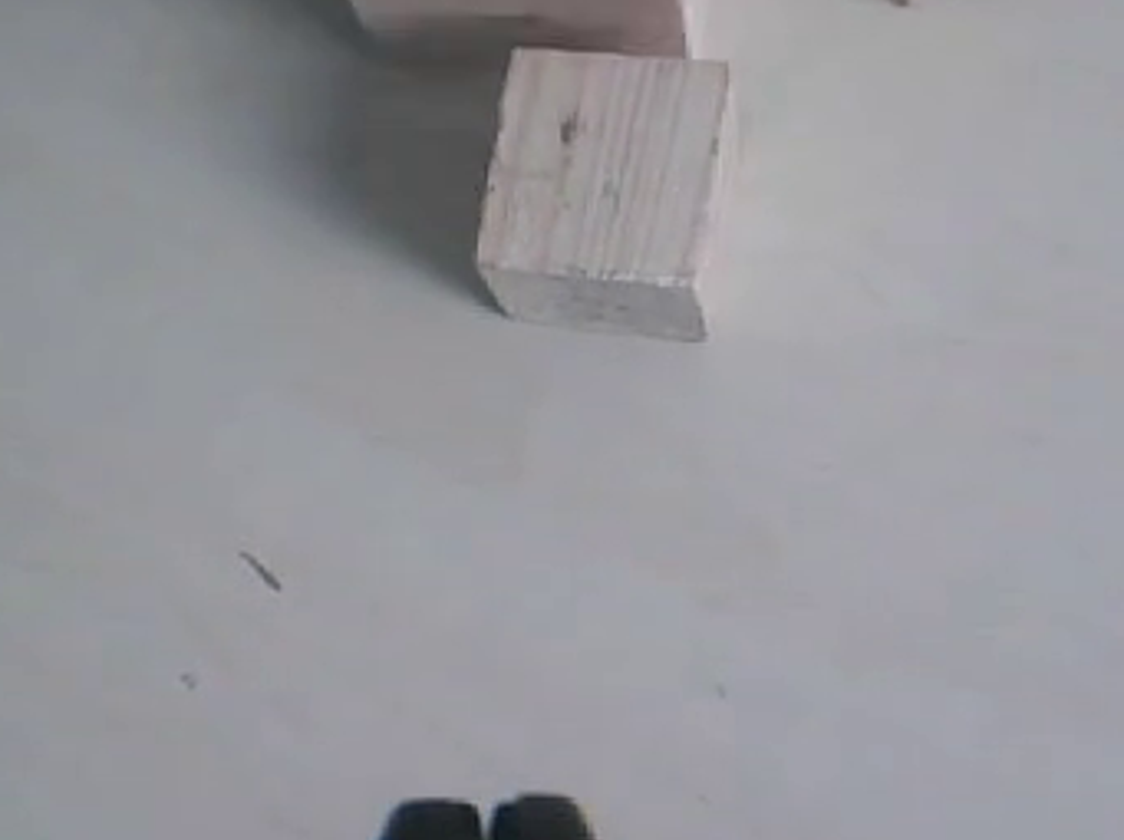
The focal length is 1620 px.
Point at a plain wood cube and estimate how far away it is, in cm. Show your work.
Pixel: (608, 179)
Edge pixels: (587, 328), (623, 57)
Size in pixels = sqrt((623 - 587)**2 + (328 - 57)**2) = 273 px
True size ~ 6.4 cm
Distance = focal length * true size / size in pixels = 1620 * 6.4 / 273 = 38.0 cm
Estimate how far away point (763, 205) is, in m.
0.39
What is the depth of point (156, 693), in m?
0.41
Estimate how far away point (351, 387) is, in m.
0.41
